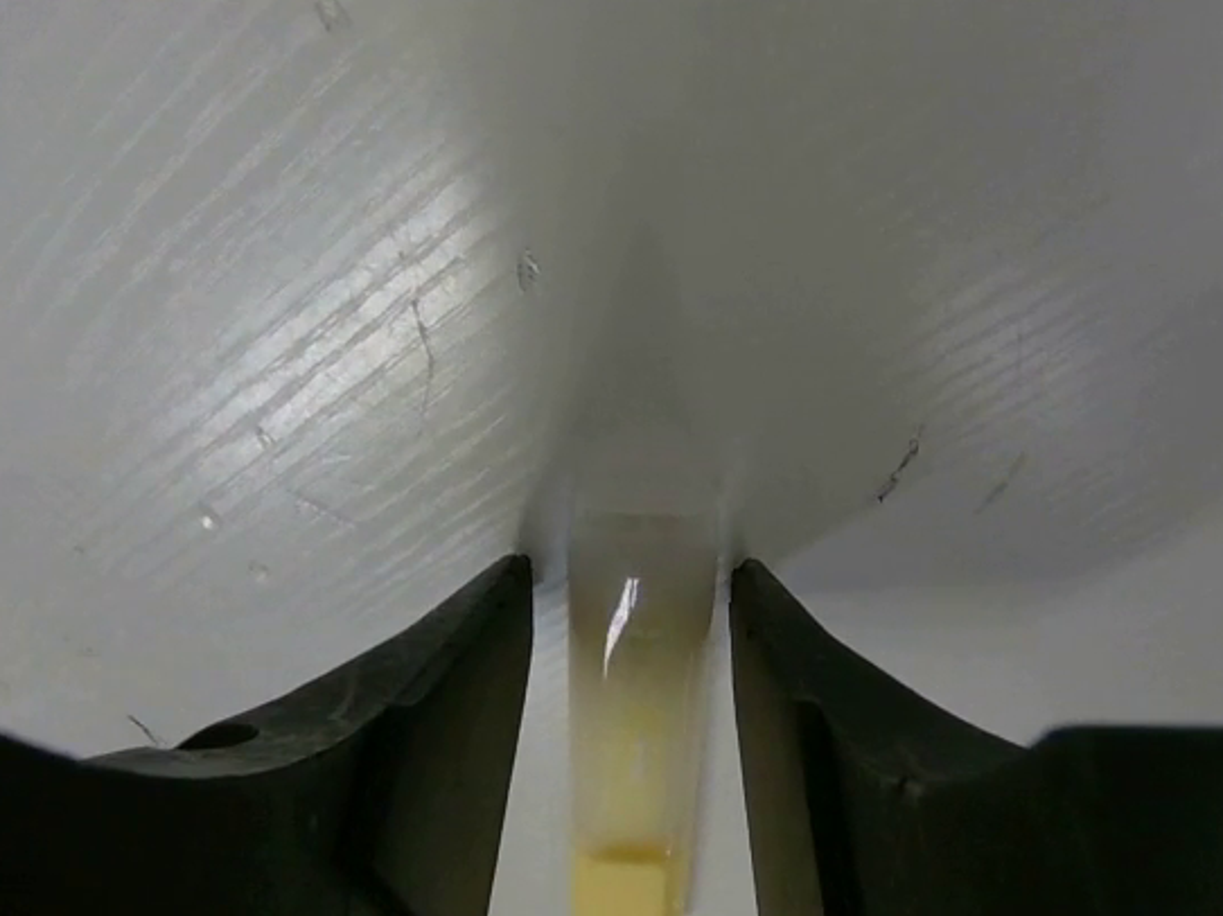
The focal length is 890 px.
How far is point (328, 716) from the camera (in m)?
0.082
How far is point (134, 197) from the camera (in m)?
0.120
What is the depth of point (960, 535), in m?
0.146
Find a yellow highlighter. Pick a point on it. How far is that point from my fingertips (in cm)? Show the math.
Where the fingertips would meet: pixel (628, 579), depth ≈ 14.9 cm
Yellow highlighter: pixel (639, 567), depth ≈ 14.7 cm
Ahead = object depth − fingertip depth = 14.7 − 14.9 = -0.2 cm
Right of the fingertips ≈ 0.2 cm
Down from the fingertips ≈ -0.2 cm
Distance = √(ahead² + right² + down²) = √((-0.2)² + 0.2² + (-0.2)²) = 0.3 cm
